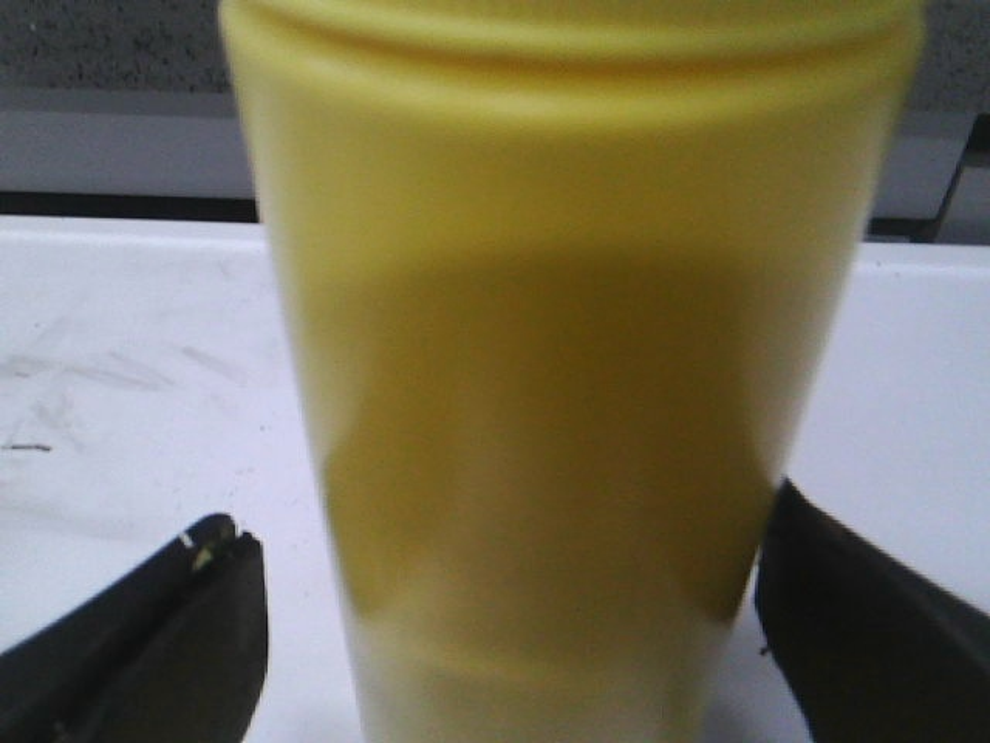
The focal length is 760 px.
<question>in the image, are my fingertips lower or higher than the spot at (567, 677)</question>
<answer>higher</answer>
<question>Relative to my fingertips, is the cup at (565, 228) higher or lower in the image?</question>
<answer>higher</answer>
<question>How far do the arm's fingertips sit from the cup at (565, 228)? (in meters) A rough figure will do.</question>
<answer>0.07 meters</answer>
